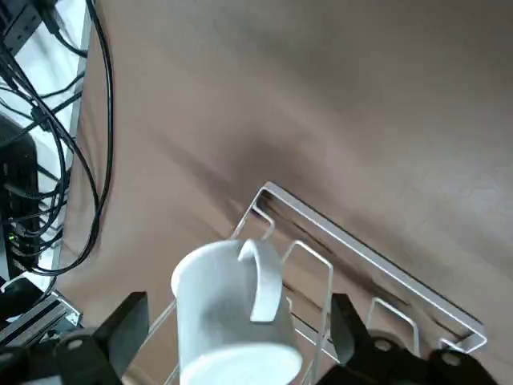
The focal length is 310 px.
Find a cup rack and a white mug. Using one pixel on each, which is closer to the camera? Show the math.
Cup rack: at (377, 260), depth ~ 26.7 cm
White mug: at (236, 318), depth ~ 14.9 cm
Comparison: 14.9 < 26.7
Closer: white mug
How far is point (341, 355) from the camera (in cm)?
11.7
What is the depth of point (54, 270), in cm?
47.5
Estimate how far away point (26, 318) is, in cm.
51.5
